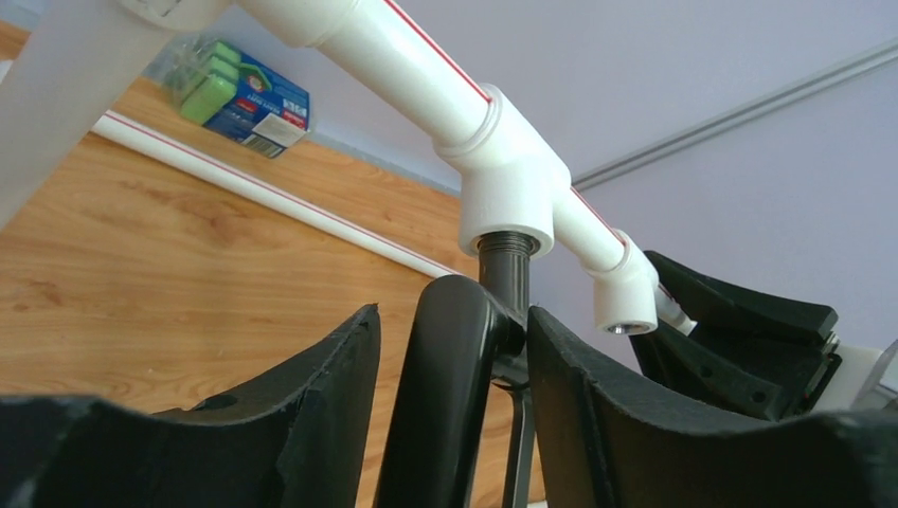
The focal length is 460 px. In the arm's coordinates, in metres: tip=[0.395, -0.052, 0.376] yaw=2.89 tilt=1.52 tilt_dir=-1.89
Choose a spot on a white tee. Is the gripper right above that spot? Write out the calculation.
White tee: at (508, 191)
Where the gripper would land: (74, 450)
Offset right in the image ≈ 0.009 m
Offset up in the image ≈ 0.049 m
Image right, in the arm's axes = (cos(yaw), sin(yaw)) = (cos(2.89), sin(2.89)) = (-0.969, 0.249)
Image up, in the arm's axes = (-sin(yaw), cos(yaw)) = (-0.249, -0.969)
Move = offset right × image right + offset up × image up = 0.009 × (-0.969, 0.249) + 0.049 × (-0.249, -0.969) = (-0.021, -0.045) m
Target = tip + move = (0.395, -0.052) + (-0.021, -0.045) = (0.374, -0.097) m
Distance to move = √((-0.021)² + (-0.045)²) = 0.050 m
Lined up (within 0.02 m)? 0.050 ≥ 0.02, so no
